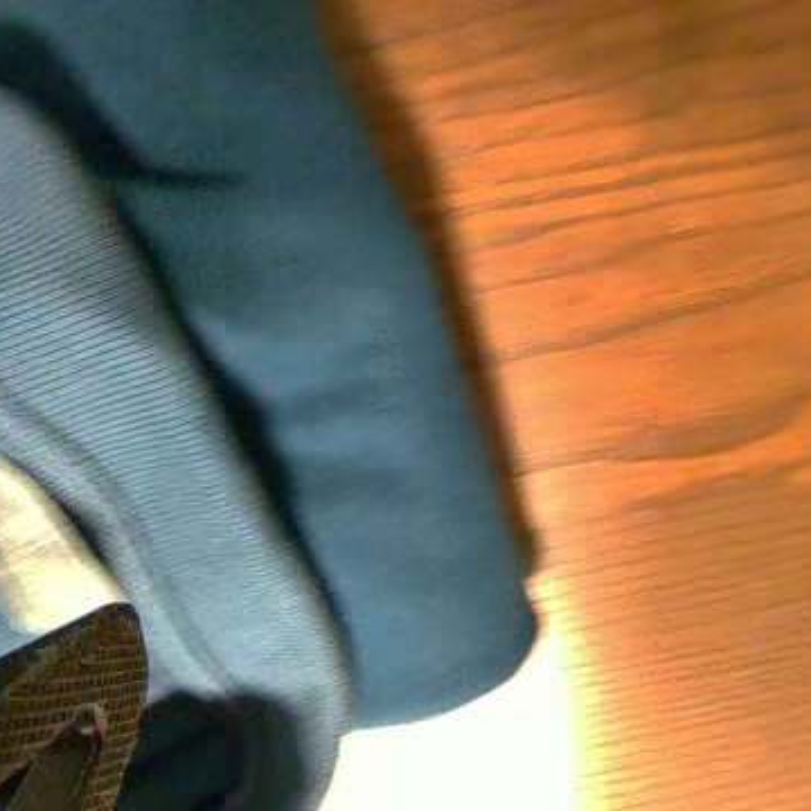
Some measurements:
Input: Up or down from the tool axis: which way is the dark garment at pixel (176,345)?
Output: Up.
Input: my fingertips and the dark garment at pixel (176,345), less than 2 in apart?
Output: No.
